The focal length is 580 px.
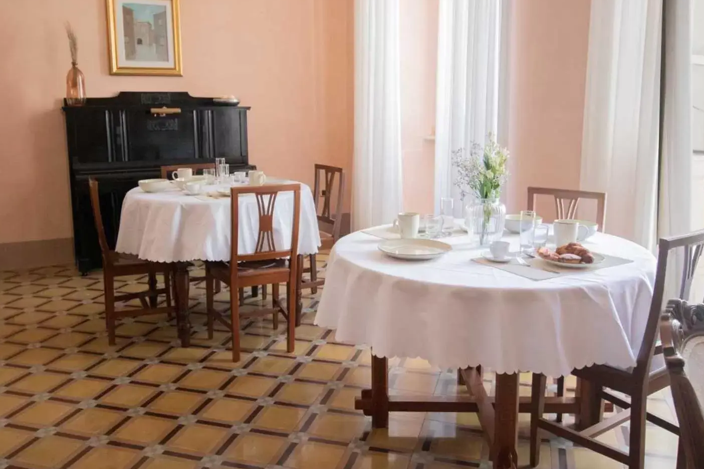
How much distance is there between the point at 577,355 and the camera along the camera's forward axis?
1848 mm

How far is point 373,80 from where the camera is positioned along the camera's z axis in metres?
5.68

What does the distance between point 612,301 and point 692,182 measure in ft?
6.73

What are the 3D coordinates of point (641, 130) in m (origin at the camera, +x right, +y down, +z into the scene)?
(1.56, -0.56, 3.14)

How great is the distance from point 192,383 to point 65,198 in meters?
3.24

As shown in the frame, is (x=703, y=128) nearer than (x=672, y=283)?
No

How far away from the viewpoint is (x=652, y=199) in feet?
10.4

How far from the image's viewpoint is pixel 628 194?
10.8 feet

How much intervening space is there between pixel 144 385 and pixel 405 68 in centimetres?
426

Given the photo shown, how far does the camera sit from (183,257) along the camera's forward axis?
3.30m

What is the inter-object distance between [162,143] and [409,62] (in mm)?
2654

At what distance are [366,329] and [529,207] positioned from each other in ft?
4.27

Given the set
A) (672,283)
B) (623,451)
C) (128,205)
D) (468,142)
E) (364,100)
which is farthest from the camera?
(364,100)

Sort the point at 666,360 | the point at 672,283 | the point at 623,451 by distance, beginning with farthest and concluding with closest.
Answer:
1. the point at 672,283
2. the point at 623,451
3. the point at 666,360

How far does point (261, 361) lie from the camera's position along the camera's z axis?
3337mm

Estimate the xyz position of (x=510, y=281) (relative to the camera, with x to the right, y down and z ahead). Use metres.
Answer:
(0.50, 0.15, 1.87)

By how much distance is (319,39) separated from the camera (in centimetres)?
628

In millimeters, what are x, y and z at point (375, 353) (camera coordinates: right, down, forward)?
(79, 406, 2008)

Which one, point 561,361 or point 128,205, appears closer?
point 561,361

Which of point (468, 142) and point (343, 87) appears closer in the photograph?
point (468, 142)

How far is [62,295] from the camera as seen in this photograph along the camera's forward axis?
4.59m

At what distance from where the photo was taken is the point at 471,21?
4.26 metres

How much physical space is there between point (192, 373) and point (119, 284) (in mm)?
2001
